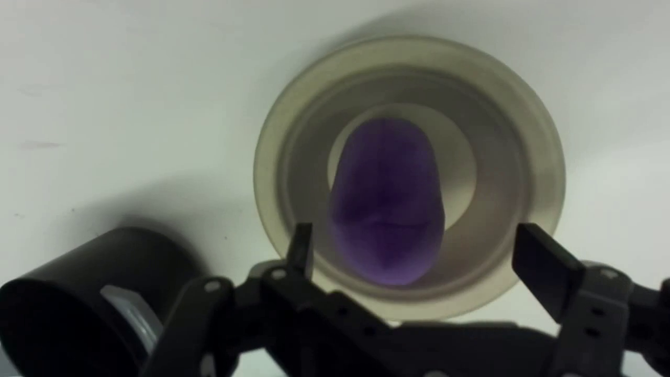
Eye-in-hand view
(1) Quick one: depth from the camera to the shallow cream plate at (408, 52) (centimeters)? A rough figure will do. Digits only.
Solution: 18
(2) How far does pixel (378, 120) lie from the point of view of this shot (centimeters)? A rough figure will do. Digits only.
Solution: 20
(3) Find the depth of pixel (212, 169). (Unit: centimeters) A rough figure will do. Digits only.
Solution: 26
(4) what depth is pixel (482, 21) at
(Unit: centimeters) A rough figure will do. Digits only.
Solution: 19
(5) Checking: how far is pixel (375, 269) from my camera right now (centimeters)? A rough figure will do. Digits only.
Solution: 18
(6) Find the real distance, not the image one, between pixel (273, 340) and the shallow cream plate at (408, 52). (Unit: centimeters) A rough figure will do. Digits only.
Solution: 14
